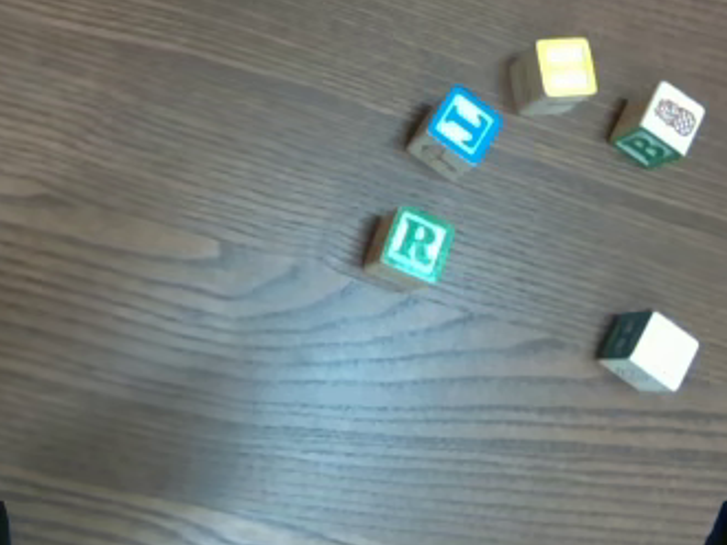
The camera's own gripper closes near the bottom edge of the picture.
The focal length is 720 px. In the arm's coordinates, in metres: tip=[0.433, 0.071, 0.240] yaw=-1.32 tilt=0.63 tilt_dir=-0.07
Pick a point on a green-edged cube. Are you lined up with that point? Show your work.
Green-edged cube: pixel (414, 238)
Going straight down, the gripper lands at: (202, 431)
Offset right in the picture ≈ 0.092 m
Offset up in the picture ≈ 0.091 m
Picture right, in the arm's axes = (cos(yaw), sin(yaw)) = (cos(-1.32), sin(-1.32)) = (0.248, -0.969)
Picture up, in the arm's axes = (-sin(yaw), cos(yaw)) = (0.969, 0.248)
Move = offset right · picture right + offset up · picture up = 0.092 · (0.248, -0.969) + 0.091 · (0.969, 0.248) = (0.111, -0.067) m
New position = tip + move = (0.433, 0.071) + (0.111, -0.067) = (0.544, 0.004) m
Distance to move = √(0.111² + (-0.067)²) = 0.130 m
Lined up (within 0.02 m)? 0.130 ≥ 0.02, so no
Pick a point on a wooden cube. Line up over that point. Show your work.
Wooden cube: pixel (646, 350)
Going straight down, the gripper lands at: (202, 431)
Offset right in the picture ≈ 0.215 m
Offset up in the picture ≈ 0.041 m
Picture right, in the arm's axes = (cos(yaw), sin(yaw)) = (cos(-1.32), sin(-1.32)) = (0.248, -0.969)
Picture up, in the arm's axes = (-sin(yaw), cos(yaw)) = (0.969, 0.248)
Move = offset right · picture right + offset up · picture up = 0.215 · (0.248, -0.969) + 0.041 · (0.969, 0.248) = (0.093, -0.198) m
New position = tip + move = (0.433, 0.071) + (0.093, -0.198) = (0.526, -0.127) m
Distance to move = √(0.093² + (-0.198)²) = 0.219 m
Lined up before moving (within 0.02 m)? 0.219 ≥ 0.02, so no
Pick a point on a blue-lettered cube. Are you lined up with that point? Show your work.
Blue-lettered cube: pixel (451, 141)
Going straight down, the gripper lands at: (202, 431)
Offset right in the picture ≈ 0.111 m
Offset up in the picture ≈ 0.139 m
Picture right, in the arm's axes = (cos(yaw), sin(yaw)) = (cos(-1.32), sin(-1.32)) = (0.248, -0.969)
Picture up, in the arm's axes = (-sin(yaw), cos(yaw)) = (0.969, 0.248)
Move = offset right · picture right + offset up · picture up = 0.111 · (0.248, -0.969) + 0.139 · (0.969, 0.248) = (0.162, -0.073) m
New position = tip + move = (0.433, 0.071) + (0.162, -0.073) = (0.595, -0.002) m
Distance to move = √(0.162² + (-0.073)²) = 0.178 m
Lined up (within 0.02 m)? 0.178 ≥ 0.02, so no
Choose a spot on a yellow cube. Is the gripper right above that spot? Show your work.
Yellow cube: pixel (554, 69)
Going straight down, the gripper lands at: (202, 431)
Offset right in the picture ≈ 0.167 m
Offset up in the picture ≈ 0.182 m
Picture right, in the arm's axes = (cos(yaw), sin(yaw)) = (cos(-1.32), sin(-1.32)) = (0.248, -0.969)
Picture up, in the arm's axes = (-sin(yaw), cos(yaw)) = (0.969, 0.248)
Move = offset right · picture right + offset up · picture up = 0.167 · (0.248, -0.969) + 0.182 · (0.969, 0.248) = (0.218, -0.117) m
New position = tip + move = (0.433, 0.071) + (0.218, -0.117) = (0.651, -0.046) m
Distance to move = √(0.218² + (-0.117)²) = 0.247 m
Lined up (within 0.02 m)? 0.247 ≥ 0.02, so no
